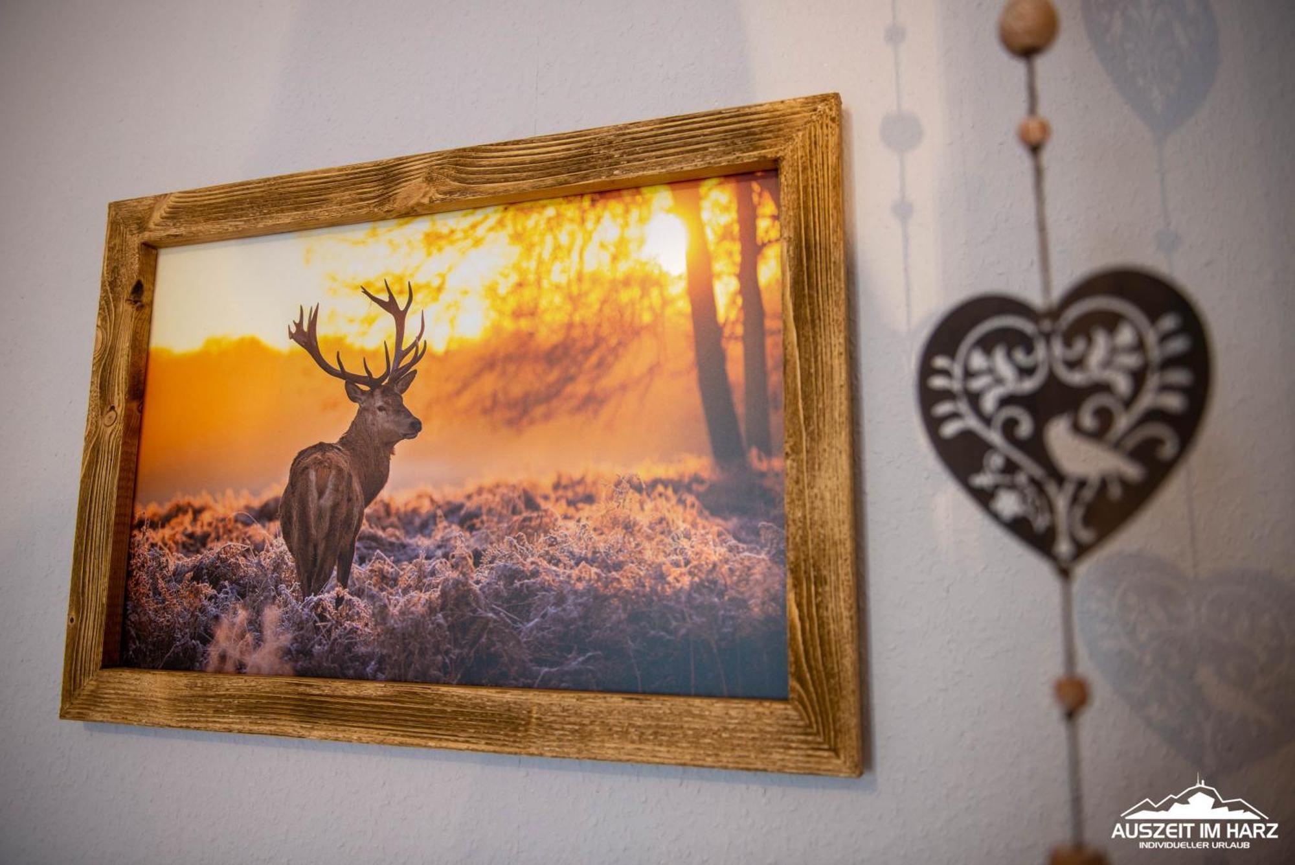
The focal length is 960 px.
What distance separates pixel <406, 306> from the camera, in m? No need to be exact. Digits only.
0.82
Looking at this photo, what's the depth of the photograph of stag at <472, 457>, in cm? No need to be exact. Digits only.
78
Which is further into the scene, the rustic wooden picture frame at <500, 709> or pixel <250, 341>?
pixel <250, 341>
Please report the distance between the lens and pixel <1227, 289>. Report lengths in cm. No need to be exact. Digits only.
66
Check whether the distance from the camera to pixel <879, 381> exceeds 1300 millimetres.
No.
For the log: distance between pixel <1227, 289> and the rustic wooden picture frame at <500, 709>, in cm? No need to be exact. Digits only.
60
